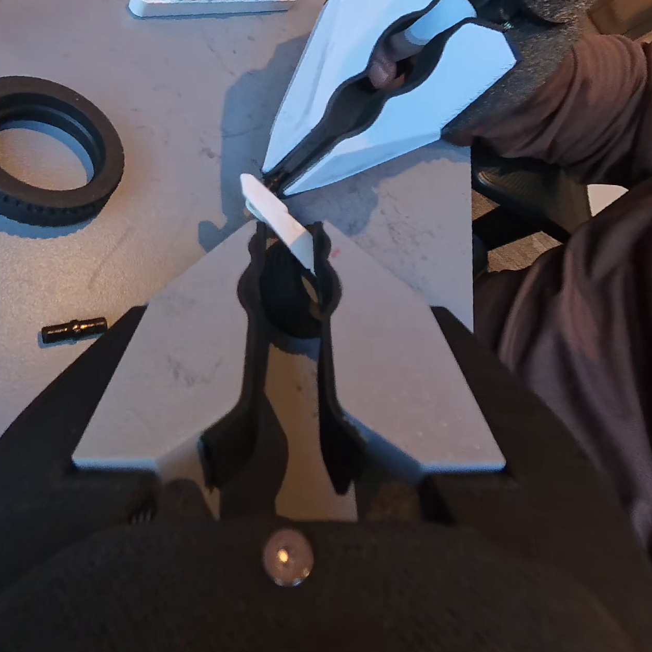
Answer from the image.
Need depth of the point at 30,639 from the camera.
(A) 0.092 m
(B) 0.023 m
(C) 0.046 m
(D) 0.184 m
(C) 0.046 m
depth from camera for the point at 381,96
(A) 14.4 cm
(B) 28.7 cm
(A) 14.4 cm
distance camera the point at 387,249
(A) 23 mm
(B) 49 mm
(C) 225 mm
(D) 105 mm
(C) 225 mm
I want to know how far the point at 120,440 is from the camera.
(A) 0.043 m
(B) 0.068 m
(B) 0.068 m
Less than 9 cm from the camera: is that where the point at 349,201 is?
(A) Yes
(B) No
(B) No
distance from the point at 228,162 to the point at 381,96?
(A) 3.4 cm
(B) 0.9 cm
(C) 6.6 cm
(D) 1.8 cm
(C) 6.6 cm
